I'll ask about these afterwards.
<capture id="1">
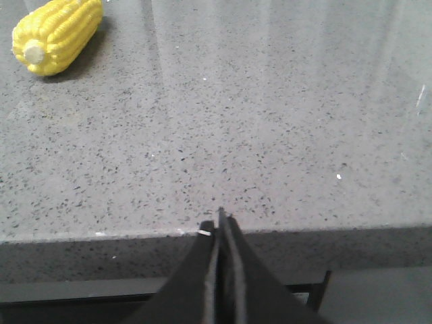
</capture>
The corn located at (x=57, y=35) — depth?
The distance between the lens and the corn located at (x=57, y=35) is 276 mm.
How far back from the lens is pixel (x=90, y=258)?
The estimated depth of pixel (x=90, y=258) from the camera is 169 mm.
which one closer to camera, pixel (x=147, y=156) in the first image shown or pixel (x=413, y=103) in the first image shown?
Of pixel (x=147, y=156) in the first image shown and pixel (x=413, y=103) in the first image shown, the camera is closer to pixel (x=147, y=156) in the first image shown.
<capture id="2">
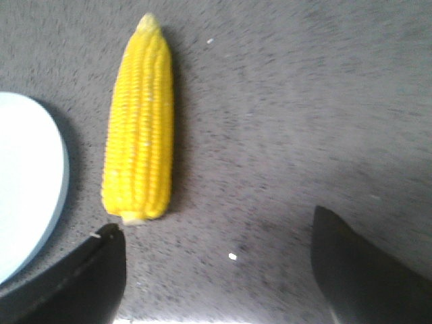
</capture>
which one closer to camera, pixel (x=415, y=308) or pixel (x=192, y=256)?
Between pixel (x=415, y=308) and pixel (x=192, y=256), the one more in the foreground is pixel (x=415, y=308).
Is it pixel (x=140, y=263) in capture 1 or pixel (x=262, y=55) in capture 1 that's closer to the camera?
In the depth comparison of pixel (x=140, y=263) in capture 1 and pixel (x=262, y=55) in capture 1, the closer one is pixel (x=140, y=263) in capture 1.
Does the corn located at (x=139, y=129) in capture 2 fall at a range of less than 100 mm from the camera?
no
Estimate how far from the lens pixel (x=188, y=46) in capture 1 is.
The scene depth at pixel (x=188, y=46) in capture 1 is 347 mm.
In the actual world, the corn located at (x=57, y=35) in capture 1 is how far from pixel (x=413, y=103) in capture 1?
A string stretched from the corn located at (x=57, y=35) in capture 1 to pixel (x=413, y=103) in capture 1 would measure 285 mm.
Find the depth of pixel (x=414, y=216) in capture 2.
The camera's distance to pixel (x=414, y=216) in capture 2 comes out to 222 mm.
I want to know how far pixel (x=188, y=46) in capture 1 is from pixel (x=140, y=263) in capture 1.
Pixel (x=140, y=263) in capture 1 lies at a distance from pixel (x=188, y=46) in capture 1 of about 243 mm.
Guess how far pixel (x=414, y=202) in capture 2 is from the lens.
From where the picture was taken, pixel (x=414, y=202) in capture 2 is about 225 mm away.
